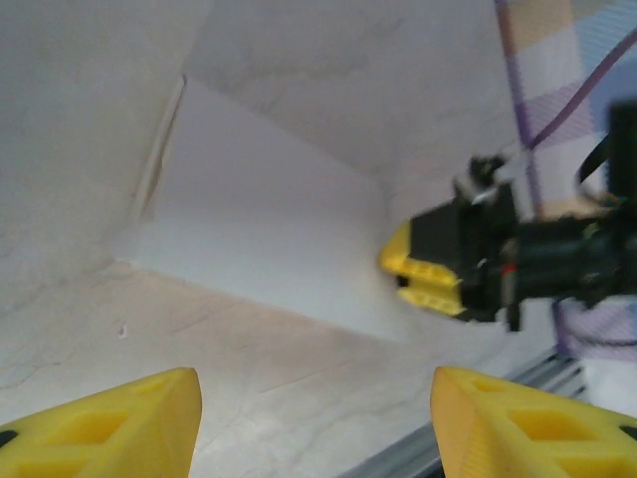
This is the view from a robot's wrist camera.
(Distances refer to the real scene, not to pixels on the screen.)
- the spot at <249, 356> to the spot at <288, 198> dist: 12.6 centimeters.
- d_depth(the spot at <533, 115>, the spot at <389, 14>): 20.6 centimeters.
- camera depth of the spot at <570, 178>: 63.5 centimeters.
